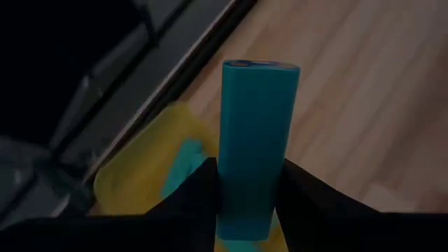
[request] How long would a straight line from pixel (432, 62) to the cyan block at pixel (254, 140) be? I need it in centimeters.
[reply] roughly 30.5 cm
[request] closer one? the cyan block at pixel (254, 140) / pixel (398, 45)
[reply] the cyan block at pixel (254, 140)
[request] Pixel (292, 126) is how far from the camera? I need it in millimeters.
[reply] roughly 271 mm
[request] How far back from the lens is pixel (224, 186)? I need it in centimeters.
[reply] roughly 8.6 cm
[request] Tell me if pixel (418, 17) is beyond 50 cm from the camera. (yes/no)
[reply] no
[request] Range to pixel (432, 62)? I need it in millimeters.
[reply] roughly 261 mm
